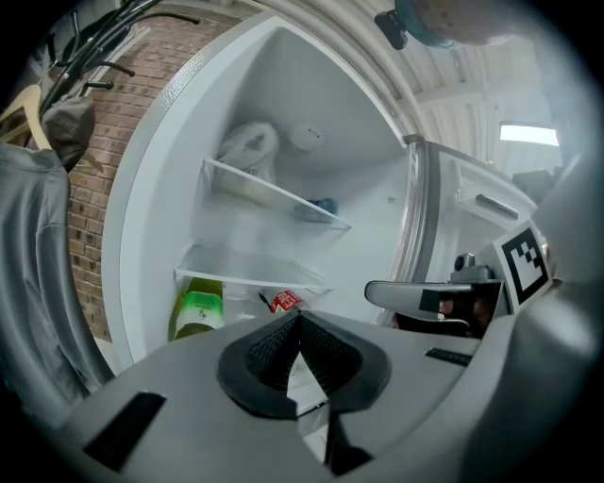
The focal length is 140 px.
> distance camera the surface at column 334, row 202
Looks like 480 mm.
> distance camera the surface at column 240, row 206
Looks like 493 mm.
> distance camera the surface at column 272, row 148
Looks like 337 mm.
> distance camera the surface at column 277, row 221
Looks like 582 mm.
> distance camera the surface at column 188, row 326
Looks like 176 mm.
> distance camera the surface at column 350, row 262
Looks like 404 mm.
